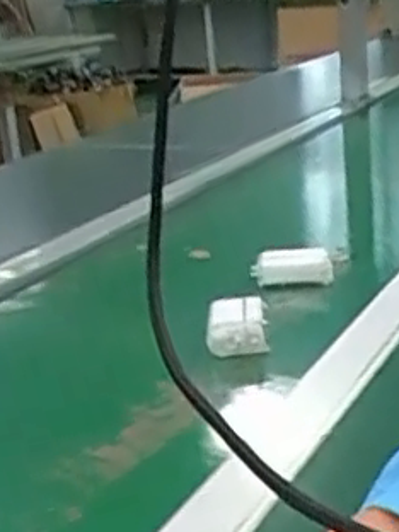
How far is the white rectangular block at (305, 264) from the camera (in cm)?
81.6
